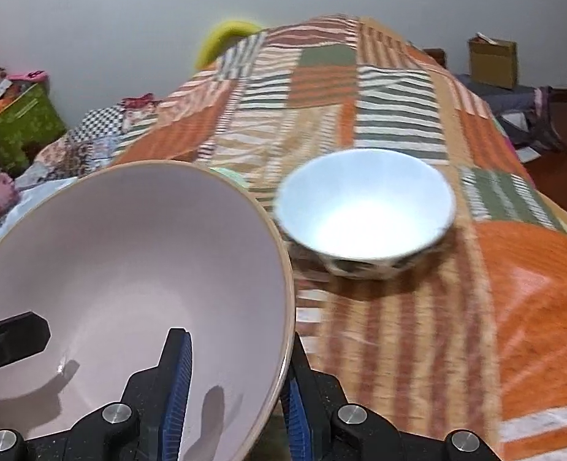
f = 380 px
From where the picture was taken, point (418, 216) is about 312 mm away.
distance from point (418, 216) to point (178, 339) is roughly 259 mm
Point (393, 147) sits 469 mm from the camera.
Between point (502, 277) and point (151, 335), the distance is 225 mm.
